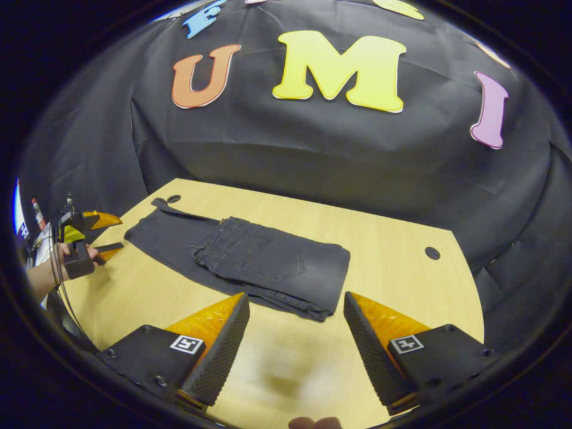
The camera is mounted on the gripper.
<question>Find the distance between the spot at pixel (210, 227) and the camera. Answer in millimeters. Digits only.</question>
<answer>463</answer>
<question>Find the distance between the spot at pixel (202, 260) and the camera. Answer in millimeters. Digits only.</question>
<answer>356</answer>
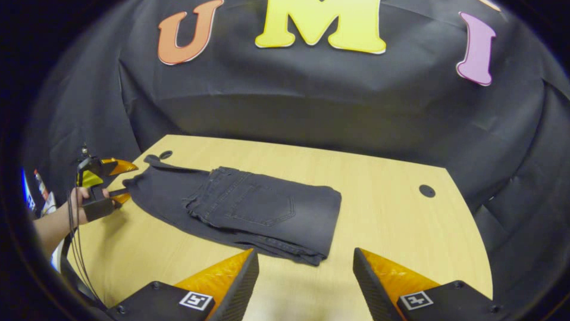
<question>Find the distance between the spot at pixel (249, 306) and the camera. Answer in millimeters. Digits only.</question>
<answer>215</answer>
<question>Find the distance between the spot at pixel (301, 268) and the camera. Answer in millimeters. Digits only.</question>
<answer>281</answer>
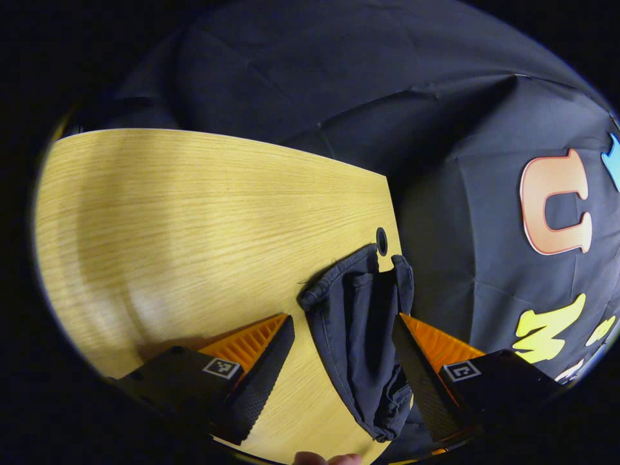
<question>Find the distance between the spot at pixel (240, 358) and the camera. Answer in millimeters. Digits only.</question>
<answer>78</answer>
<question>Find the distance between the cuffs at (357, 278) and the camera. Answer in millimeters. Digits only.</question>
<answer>204</answer>
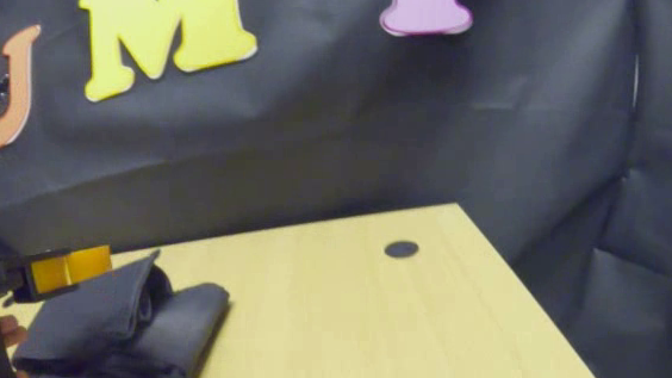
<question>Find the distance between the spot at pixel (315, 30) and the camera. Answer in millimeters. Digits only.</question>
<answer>607</answer>
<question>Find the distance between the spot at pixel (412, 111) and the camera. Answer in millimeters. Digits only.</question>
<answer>675</answer>
